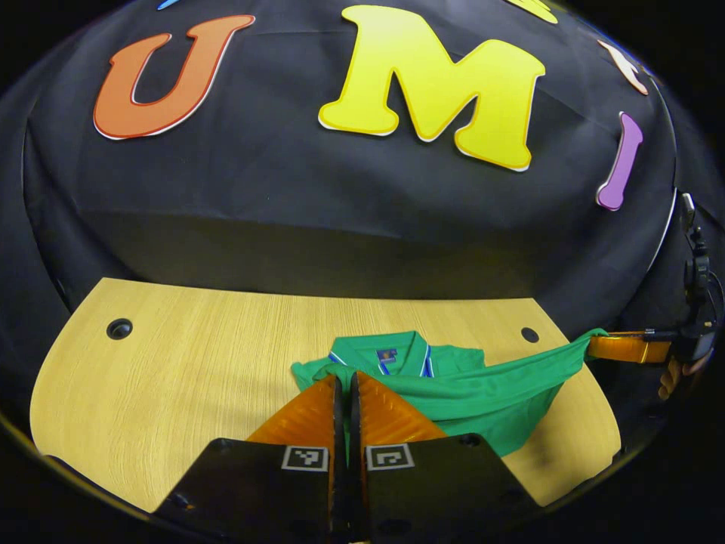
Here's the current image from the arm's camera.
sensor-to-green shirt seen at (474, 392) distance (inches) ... 8.4
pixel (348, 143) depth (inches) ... 8.1
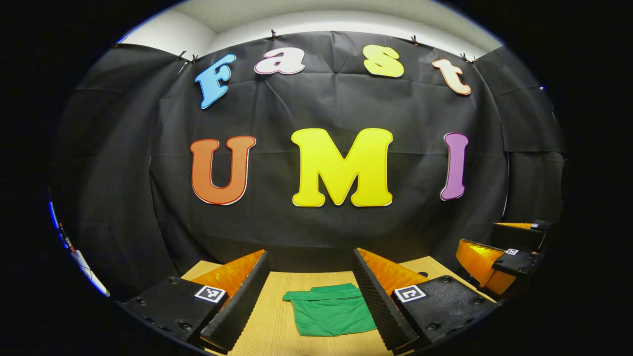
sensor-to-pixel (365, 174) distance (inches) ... 17.7
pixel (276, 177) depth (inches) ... 17.7
